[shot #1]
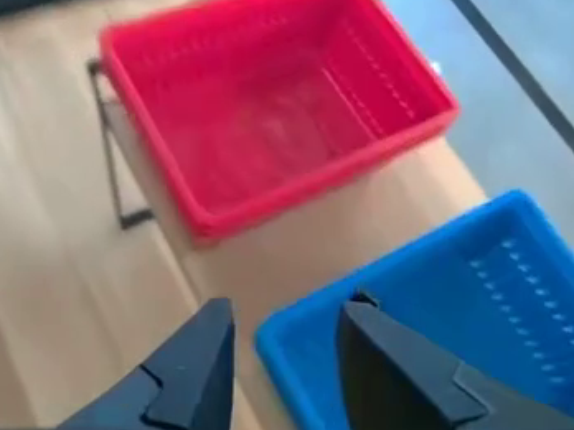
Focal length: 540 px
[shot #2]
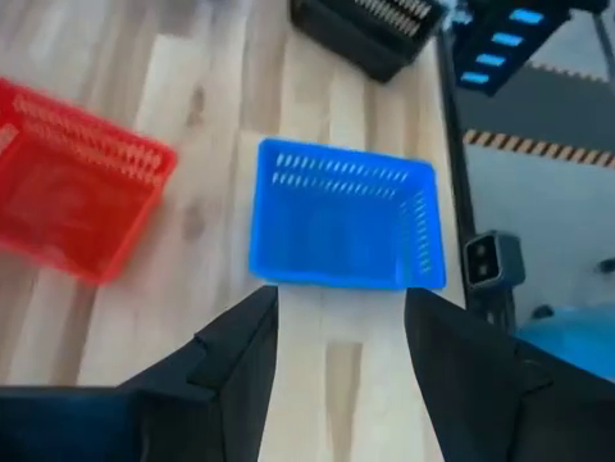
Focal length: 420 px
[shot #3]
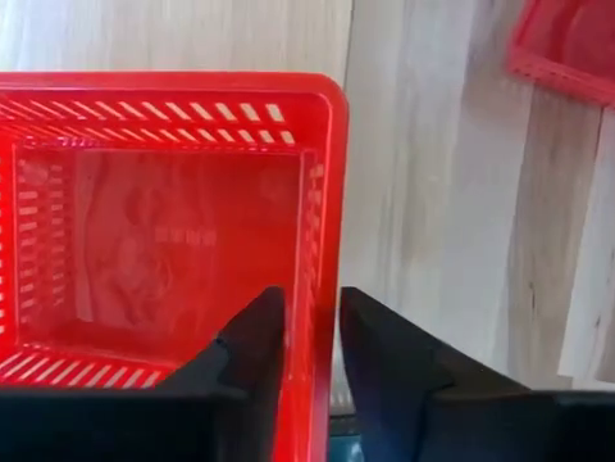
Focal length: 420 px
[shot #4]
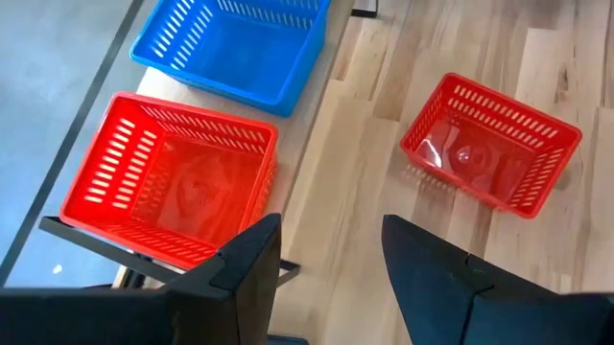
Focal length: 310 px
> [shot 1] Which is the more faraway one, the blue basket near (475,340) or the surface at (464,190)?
the surface at (464,190)
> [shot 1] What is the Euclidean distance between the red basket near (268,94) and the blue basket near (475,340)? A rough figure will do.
roughly 8 in
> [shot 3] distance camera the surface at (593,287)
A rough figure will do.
roughly 11 in
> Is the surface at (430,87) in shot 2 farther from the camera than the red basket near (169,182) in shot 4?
yes
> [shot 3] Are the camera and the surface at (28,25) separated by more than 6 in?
yes
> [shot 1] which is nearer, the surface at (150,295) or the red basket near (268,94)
the red basket near (268,94)
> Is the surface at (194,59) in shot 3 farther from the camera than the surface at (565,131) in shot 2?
no
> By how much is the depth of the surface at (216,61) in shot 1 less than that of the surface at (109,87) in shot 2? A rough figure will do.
2 in
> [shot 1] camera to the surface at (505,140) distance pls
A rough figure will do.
roughly 69 in
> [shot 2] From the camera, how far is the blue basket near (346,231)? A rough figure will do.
roughly 15 in
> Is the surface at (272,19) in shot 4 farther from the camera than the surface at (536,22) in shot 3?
yes
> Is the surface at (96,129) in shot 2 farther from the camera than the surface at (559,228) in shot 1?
no
